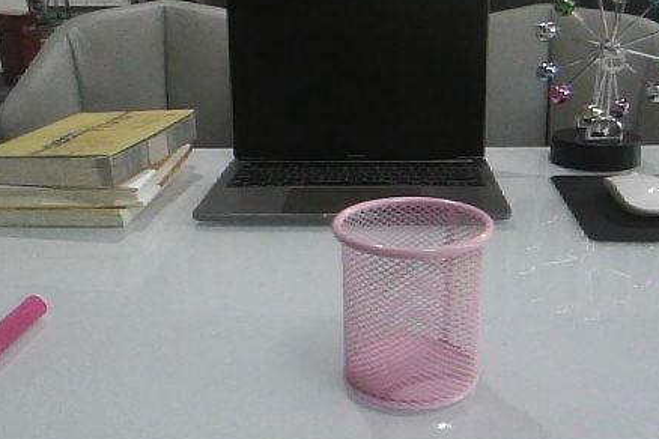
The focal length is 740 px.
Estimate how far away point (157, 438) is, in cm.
39.2
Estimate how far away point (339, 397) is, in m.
0.43
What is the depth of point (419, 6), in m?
0.85
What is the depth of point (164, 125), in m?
0.80
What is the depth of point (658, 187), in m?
0.70
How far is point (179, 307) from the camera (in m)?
0.54
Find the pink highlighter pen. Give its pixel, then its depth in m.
(32, 310), 0.504 m
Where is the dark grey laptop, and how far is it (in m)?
(343, 93), 0.873 m
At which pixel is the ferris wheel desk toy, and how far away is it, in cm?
(599, 142), 85.6 cm
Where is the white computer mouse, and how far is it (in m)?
(646, 194), 0.691 m
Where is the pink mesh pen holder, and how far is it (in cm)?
(413, 266), 38.1 cm
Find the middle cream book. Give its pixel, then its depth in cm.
(139, 188), 70.4 cm
